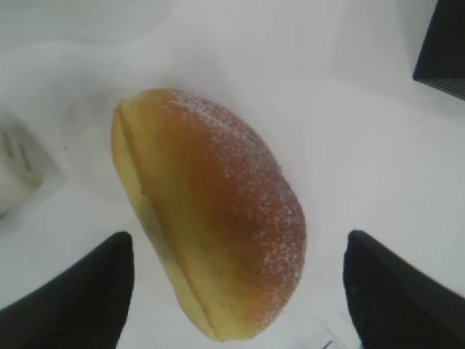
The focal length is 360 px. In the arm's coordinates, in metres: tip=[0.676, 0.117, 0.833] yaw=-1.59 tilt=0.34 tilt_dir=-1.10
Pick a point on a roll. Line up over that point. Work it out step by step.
Roll: pixel (211, 217)
Going straight down, the gripper lands at: (236, 251)
Offset right in the image: about -0.008 m
Offset up in the image: about 0.013 m
Image right, in the arm's axes = (cos(yaw), sin(yaw)) = (cos(-1.59), sin(-1.59)) = (-0.019, -1.000)
Image up, in the arm's axes = (-sin(yaw), cos(yaw)) = (1.000, -0.019)
Move = offset right * image right + offset up * image up = -0.008 * (-0.019, -1.000) + 0.013 * (1.000, -0.019) = (0.013, 0.008) m
Goal = tip + move = (0.676, 0.117) + (0.013, 0.008) = (0.689, 0.125) m
Distance to move = sqrt(0.013^2 + 0.008^2) = 0.015 m
Lined up before moving (within 0.02 m)? 0.015 < 0.02, so yes
